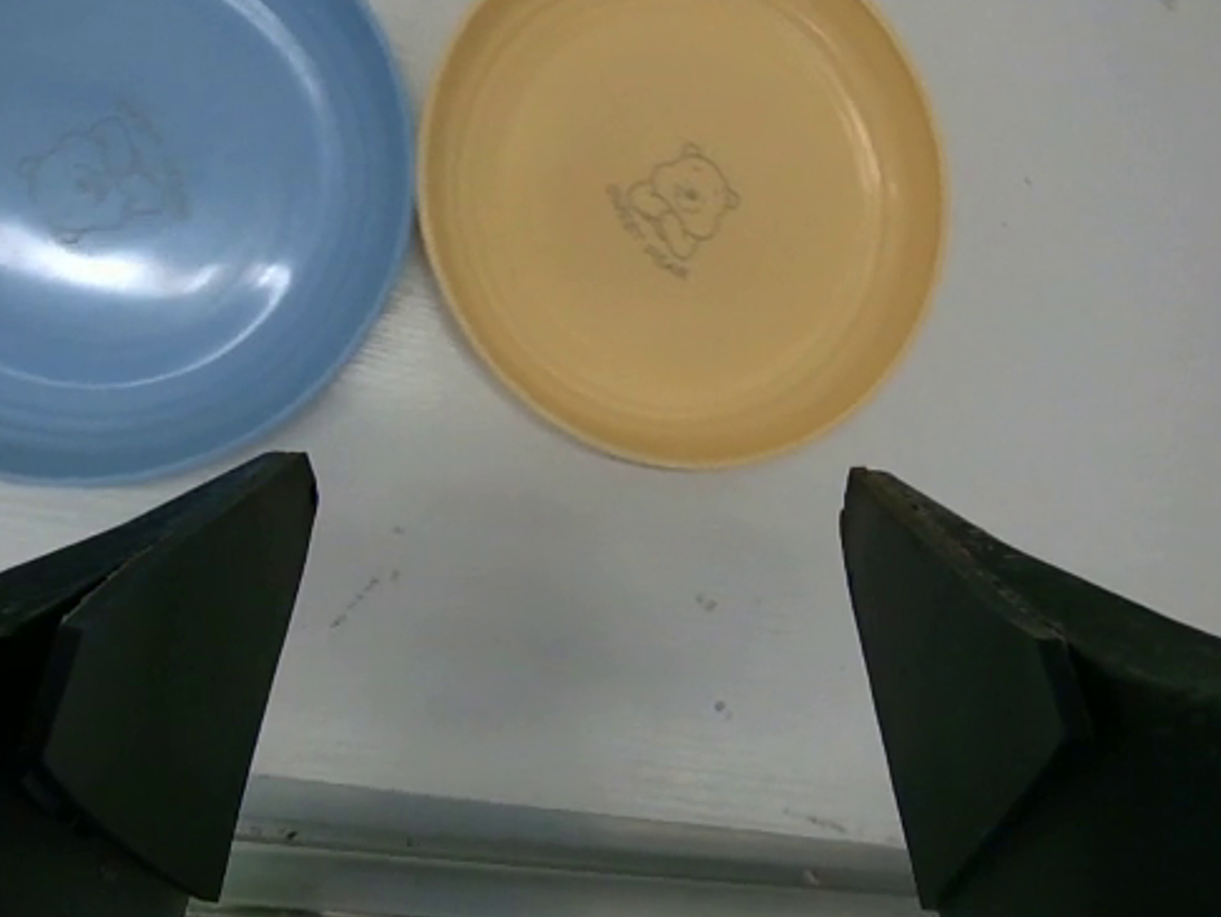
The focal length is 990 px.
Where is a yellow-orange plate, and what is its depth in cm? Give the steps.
Position in the image: (684, 184)
Edge pixels: (477, 6), (885, 368)
Size in the image = √((885 - 477)² + (368 - 6)²) = 545 px
Physical size ≈ 19.5 cm
Depth = focal length × physical size / size in the image = 990 × 19.5 / 545 = 35.4 cm
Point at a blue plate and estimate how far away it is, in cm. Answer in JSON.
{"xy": [86, 149], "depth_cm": 31.1}
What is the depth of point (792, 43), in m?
0.38
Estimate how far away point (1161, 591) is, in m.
0.43
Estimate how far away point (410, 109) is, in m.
0.32
